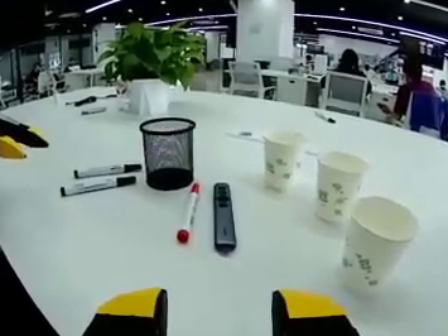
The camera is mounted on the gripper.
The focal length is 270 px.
the pen holder at x=167, y=135_width ... 75 mm
more distant of the pen holder at x=167, y=135 / the potted plant at x=149, y=58 ... The potted plant
camera-to-white pot at x=147, y=94 distance ... 867 mm
the red-capped marker at x=183, y=235 camera distance ... 302 mm
